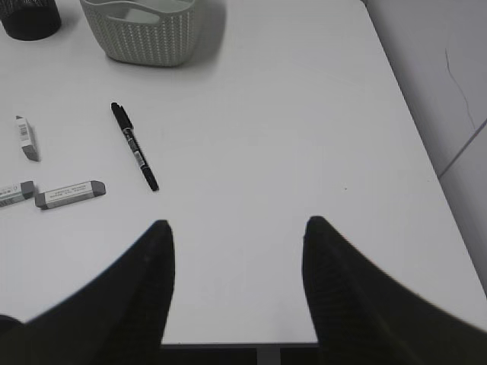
(1) In a list sorted by decreasing x-coordinate, would an object exactly at the image centre come before or after the eraser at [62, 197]? Format: JSON
Solution: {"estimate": "before"}
(2) Would a gripper nudging the eraser straight to the image's vertical midline push it left or right? Format: JSON
Solution: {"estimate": "right"}
